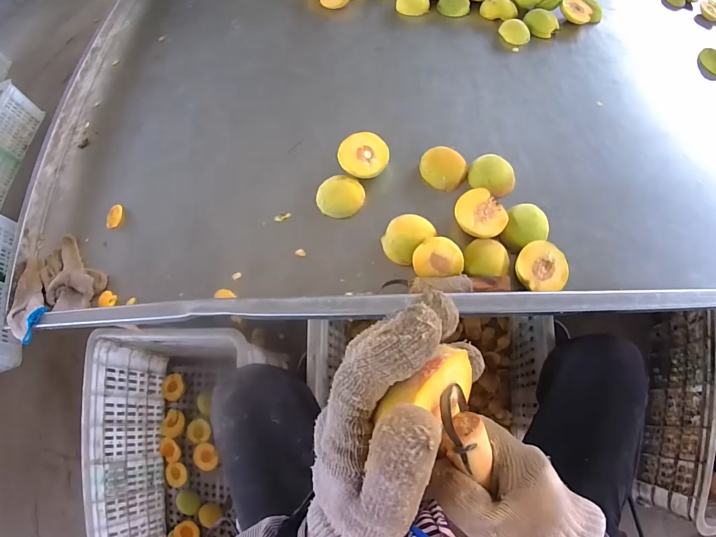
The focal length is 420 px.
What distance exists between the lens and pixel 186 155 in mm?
604

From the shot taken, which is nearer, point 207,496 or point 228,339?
point 228,339

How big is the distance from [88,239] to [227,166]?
0.278 m

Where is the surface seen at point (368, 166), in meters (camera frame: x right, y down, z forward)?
(0.013, -0.126, 0.506)

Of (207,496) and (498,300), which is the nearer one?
(498,300)

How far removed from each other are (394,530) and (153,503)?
0.867 m

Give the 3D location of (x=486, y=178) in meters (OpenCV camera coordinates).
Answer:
(0.157, -0.113, 0.489)

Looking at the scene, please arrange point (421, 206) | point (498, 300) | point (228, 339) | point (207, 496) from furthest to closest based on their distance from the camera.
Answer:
point (207, 496)
point (228, 339)
point (421, 206)
point (498, 300)

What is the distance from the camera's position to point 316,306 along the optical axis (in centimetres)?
43.7

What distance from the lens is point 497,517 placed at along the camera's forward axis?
0.578 ft

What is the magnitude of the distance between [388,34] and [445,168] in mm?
307

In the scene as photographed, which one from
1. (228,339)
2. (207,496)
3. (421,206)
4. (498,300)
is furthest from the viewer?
(207,496)

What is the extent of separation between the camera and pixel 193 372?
34.98 inches

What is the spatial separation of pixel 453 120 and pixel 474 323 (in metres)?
0.426

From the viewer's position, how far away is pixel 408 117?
560mm

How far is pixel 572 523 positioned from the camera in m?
0.176

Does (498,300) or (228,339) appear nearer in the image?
(498,300)

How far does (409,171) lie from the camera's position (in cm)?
53.1

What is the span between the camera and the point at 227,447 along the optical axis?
399 millimetres

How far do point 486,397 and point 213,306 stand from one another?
0.584m

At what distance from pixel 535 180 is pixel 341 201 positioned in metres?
0.252

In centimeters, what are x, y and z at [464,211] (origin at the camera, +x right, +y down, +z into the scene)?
(12.3, -6.8, 47.0)

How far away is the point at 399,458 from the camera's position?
15.8 cm
